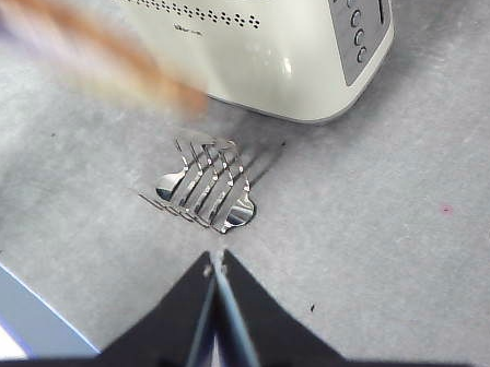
The toaster near (x=263, y=1) relative to the end effector axis, up/down, as seen from the wrist camera? Round it. Say it as you would aloud.

Up: six centimetres.

How far away does the toaster near (x=263, y=1) sit from the point where this was shot? Round it. Say it as you would aloud.

Thirty-five centimetres.

I'm aiming for the toaster near (x=263, y=1): left or right from here?

Right.

